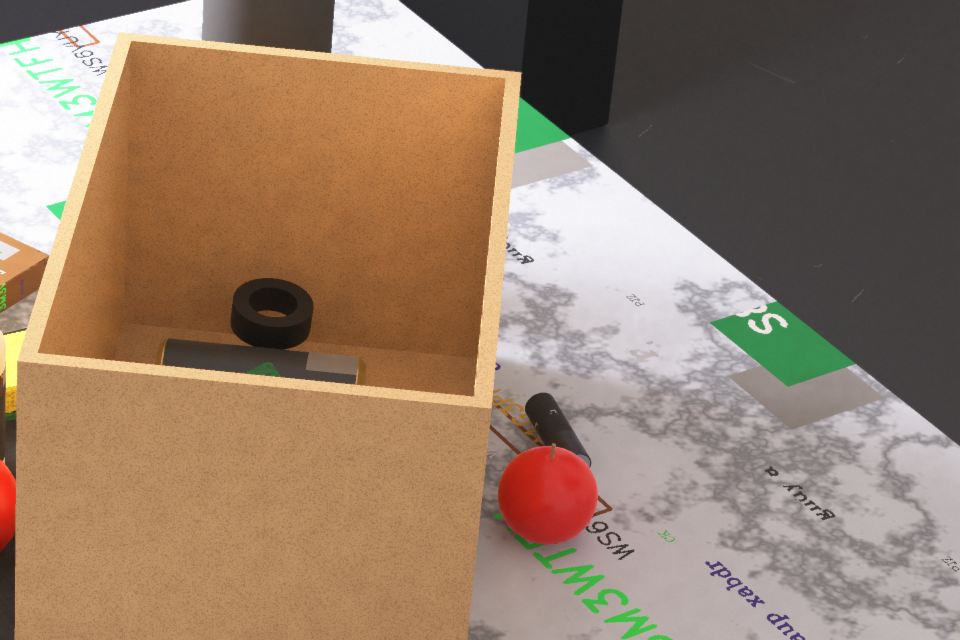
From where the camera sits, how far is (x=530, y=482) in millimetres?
2021

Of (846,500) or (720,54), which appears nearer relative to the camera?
(846,500)

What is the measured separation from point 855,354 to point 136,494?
1.74m

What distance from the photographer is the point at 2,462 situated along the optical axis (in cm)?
197.6

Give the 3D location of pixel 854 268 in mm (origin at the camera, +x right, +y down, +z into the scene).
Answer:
(413, -57, 3612)

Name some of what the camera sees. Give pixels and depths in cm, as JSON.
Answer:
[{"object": "battery", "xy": [553, 425], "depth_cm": 212.7}]

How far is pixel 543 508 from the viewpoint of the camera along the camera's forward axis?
2017 millimetres

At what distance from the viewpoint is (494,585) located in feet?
6.61

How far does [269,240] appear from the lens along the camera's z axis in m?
2.17

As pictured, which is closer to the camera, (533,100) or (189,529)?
(189,529)

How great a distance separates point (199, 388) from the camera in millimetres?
1789

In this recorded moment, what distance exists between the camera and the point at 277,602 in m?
1.87

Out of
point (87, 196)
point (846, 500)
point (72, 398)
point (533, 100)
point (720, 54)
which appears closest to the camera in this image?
point (72, 398)

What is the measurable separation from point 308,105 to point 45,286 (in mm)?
320

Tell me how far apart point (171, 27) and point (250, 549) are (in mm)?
817

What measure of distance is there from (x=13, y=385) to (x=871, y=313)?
5.277 feet

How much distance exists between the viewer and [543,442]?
213.2 cm

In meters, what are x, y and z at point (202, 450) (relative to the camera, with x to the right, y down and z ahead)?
(-0.153, 0.072, 1.811)
